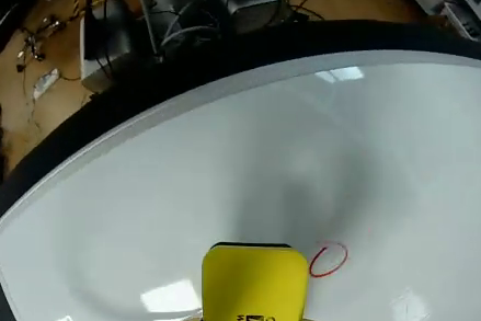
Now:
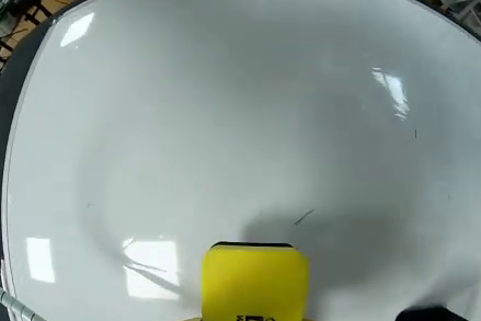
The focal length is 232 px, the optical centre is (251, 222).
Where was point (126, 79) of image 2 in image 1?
out of view
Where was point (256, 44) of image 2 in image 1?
hidden
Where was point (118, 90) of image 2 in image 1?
out of view
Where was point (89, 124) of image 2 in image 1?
out of view
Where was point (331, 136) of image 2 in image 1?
out of view
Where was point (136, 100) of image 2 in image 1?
out of view
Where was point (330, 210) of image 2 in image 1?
out of view
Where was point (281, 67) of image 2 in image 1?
out of view
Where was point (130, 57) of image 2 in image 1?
out of view
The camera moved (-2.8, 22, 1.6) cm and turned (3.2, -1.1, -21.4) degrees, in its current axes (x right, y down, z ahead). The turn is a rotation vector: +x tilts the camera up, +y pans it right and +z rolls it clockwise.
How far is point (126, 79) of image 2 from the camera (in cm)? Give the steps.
Match in image 1: out of view, so can't triangulate
Depth ≈ 15.3 cm
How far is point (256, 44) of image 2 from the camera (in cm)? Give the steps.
Match in image 1: hidden, so can't triangulate
Depth ≈ 15.1 cm
